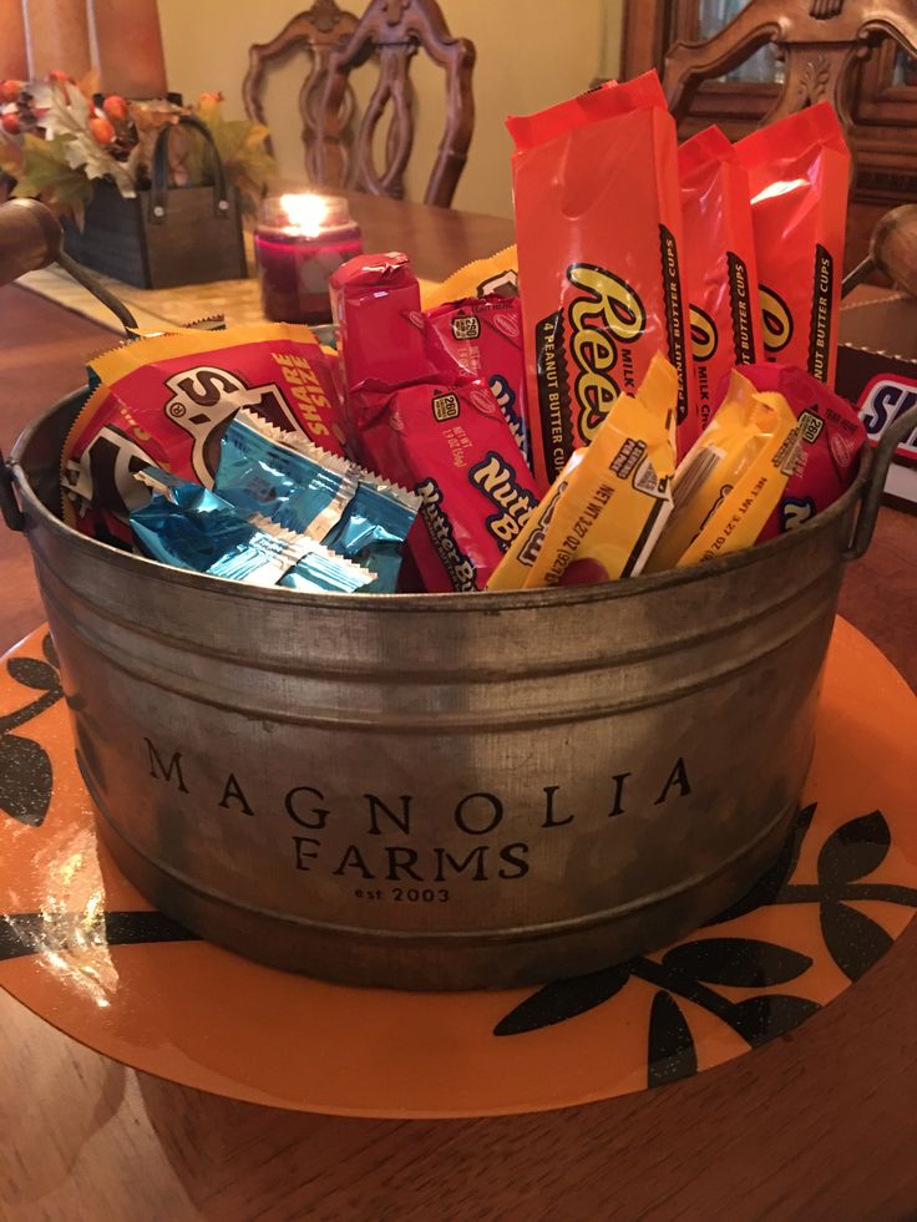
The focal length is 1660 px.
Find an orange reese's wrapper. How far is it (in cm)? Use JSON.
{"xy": [597, 263], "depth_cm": 67.6}
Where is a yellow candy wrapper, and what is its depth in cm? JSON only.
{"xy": [604, 497], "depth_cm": 56.6}
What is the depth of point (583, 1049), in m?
0.603
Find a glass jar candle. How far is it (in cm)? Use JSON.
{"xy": [302, 253], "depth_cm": 119.8}
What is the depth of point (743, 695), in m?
0.609
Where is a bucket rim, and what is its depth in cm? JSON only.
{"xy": [425, 599], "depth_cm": 54.1}
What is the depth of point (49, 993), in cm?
62.6
